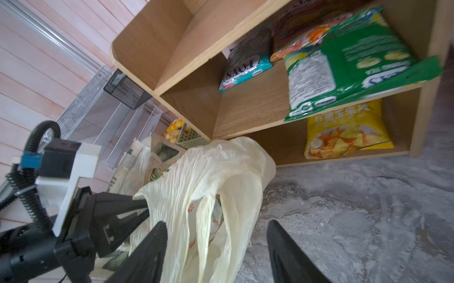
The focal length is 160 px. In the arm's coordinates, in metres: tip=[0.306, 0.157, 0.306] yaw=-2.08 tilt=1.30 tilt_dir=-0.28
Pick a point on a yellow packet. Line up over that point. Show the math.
Yellow packet: pixel (344, 130)
Going straight down, the gripper lands at: (327, 269)
Gap right in the picture ≈ 0.125 m
Gap up in the picture ≈ 0.190 m
Picture right, in the arm's axes = (cos(yaw), sin(yaw)) = (cos(-2.08), sin(-2.08)) = (-0.487, -0.873)
Picture up, in the arm's axes = (-sin(yaw), cos(yaw)) = (0.873, -0.487)
Move = gap right × picture right + gap up × picture up = 0.125 × (-0.487, -0.873) + 0.190 × (0.873, -0.487) = (0.105, -0.202) m
New position = tip + move = (0.306, 0.157) + (0.105, -0.202) = (0.411, -0.045) m
Length of the move = √(0.105² + (-0.202)²) = 0.228 m
Lined up before the move (within 0.02 m)? 0.228 ≥ 0.02, so no
